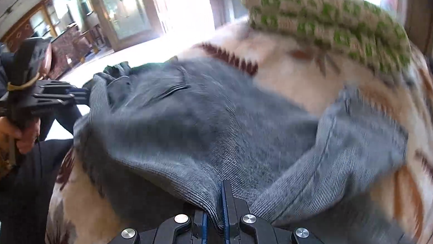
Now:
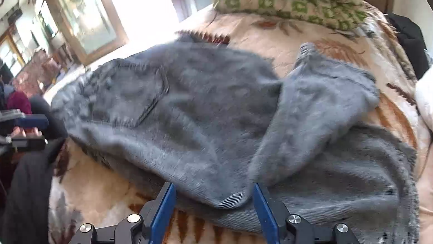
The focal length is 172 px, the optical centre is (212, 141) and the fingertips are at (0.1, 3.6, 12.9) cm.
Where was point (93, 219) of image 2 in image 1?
[84, 240]
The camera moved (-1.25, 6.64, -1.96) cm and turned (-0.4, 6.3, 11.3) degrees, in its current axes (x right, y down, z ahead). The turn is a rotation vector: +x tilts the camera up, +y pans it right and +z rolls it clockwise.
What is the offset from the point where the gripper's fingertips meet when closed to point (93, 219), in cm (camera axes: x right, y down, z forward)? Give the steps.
Match in image 1: (84, 240)
Lens distortion: too large to triangulate
Depth by eye ~ 15.5 cm
Right of the camera ~ -14.3 cm
Down from the camera ~ 9.4 cm
Offset = (right, down, depth) - fingertips = (-14.3, 9.4, 15.5) - (0.1, 3.6, 12.9) = (-14.4, 5.8, 2.6) cm
Between the fingers? no
